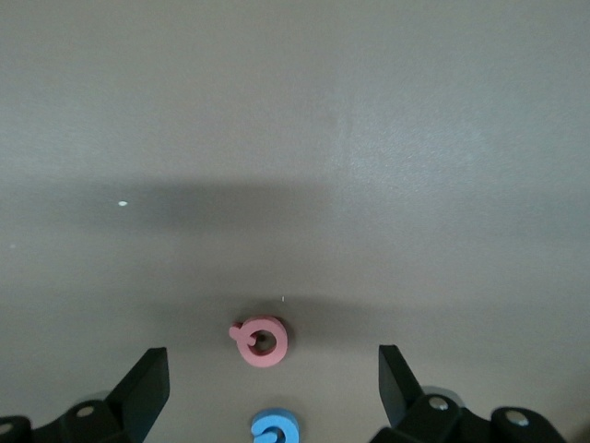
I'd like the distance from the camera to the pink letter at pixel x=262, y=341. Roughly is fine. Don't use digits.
two hundred thirty-six millimetres
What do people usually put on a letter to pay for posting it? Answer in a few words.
A postage stamp
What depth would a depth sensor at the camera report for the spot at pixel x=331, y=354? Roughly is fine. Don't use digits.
two hundred thirty-five millimetres
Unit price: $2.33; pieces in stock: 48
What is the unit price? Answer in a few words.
$2.33
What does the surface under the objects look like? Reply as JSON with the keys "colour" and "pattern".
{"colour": "grey", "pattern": "plain"}
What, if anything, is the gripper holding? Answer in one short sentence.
The gripper isn't holding anything.
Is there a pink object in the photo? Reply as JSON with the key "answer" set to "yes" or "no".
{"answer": "yes"}
